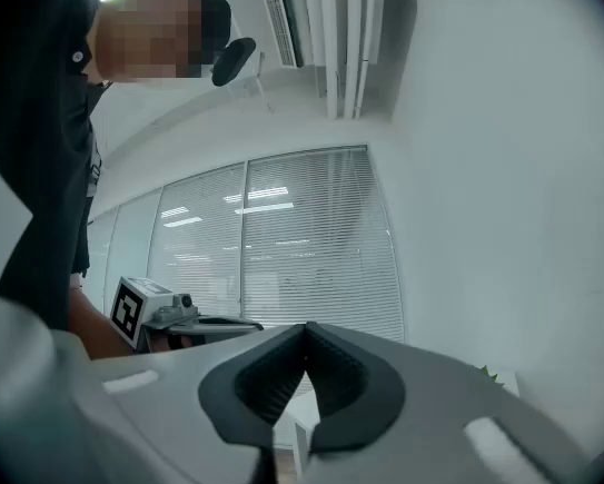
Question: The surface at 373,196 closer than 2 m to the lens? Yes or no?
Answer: yes

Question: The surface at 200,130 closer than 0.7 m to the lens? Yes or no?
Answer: no

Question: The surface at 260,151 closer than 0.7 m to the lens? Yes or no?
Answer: no

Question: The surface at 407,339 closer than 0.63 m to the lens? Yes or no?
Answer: no

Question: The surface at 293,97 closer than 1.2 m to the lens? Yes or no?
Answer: no

